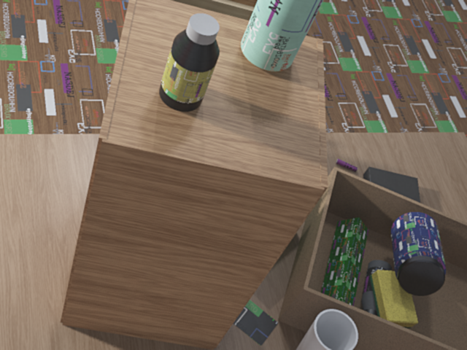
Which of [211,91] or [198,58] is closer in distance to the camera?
[198,58]

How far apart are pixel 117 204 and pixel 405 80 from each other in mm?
2247

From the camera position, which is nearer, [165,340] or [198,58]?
[198,58]

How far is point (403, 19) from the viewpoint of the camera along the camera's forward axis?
3.06m

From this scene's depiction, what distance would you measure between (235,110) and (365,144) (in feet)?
2.43

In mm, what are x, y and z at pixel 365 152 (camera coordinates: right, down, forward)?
(275, -48, 1440)

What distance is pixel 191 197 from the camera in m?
0.76

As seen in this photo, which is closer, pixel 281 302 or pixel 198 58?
pixel 198 58

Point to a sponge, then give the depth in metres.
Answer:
(392, 300), 1.160 metres

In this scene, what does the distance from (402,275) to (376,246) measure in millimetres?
176

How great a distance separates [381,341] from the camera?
111.6 cm

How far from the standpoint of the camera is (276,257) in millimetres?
854

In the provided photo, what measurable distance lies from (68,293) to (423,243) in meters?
0.57

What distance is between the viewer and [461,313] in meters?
1.27

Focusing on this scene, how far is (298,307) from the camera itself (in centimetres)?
110.9

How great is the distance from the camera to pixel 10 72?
2.28 m

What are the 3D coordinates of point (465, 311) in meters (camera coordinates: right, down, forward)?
(0.426, 0.251, 1.274)

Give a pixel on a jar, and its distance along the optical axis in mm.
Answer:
(418, 254), 1124 mm

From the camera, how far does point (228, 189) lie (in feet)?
2.44
